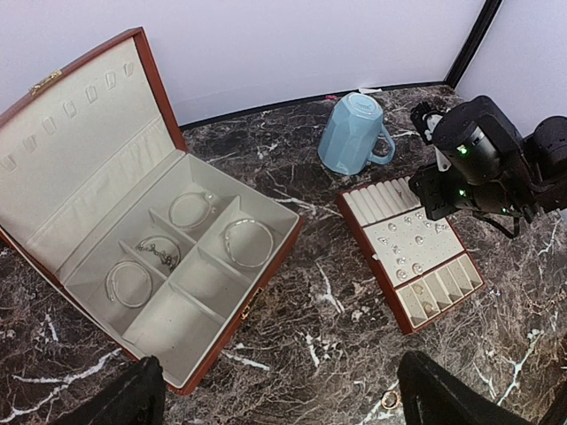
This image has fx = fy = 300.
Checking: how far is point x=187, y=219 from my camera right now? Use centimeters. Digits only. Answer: 38.7
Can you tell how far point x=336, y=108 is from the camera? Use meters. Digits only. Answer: 0.407
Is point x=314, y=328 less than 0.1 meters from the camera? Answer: nope
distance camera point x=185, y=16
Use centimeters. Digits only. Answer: 34.8
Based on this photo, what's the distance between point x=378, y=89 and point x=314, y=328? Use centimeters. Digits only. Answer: 54.1
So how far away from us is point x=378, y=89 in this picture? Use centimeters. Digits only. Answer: 62.8
